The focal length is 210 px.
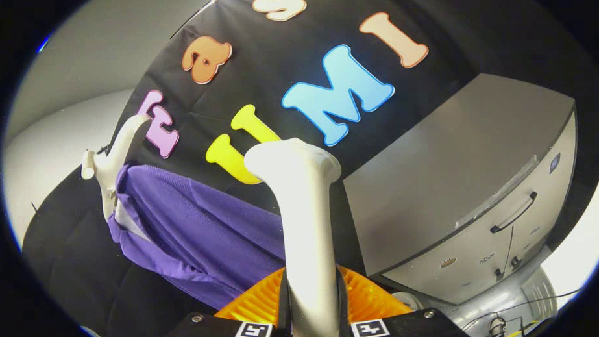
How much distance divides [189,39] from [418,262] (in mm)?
1127

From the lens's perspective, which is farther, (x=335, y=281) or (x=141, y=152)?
(x=141, y=152)

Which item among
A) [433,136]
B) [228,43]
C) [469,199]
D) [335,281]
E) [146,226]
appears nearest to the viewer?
[335,281]

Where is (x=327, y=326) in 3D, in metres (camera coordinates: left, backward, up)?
(-0.014, -0.087, -0.101)

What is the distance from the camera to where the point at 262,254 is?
1.075 feet

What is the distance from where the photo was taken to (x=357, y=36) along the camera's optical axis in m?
0.616

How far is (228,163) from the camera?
84.5 cm

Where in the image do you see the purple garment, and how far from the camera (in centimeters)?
(200, 234), 31.4 centimeters

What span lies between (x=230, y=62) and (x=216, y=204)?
684mm

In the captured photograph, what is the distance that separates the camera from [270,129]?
79.0cm

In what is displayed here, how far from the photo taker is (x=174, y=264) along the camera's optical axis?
1.083ft

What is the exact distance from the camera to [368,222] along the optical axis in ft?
1.263

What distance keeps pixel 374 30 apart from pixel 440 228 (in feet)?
2.551

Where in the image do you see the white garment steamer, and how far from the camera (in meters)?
(304,228), 0.126 meters

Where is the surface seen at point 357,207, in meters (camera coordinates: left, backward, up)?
(-0.126, -0.447, -0.097)

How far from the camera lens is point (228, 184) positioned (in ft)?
2.814

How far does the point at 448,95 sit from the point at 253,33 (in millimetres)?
816

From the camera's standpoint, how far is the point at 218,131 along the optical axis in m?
0.806

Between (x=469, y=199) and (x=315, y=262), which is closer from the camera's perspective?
(x=315, y=262)
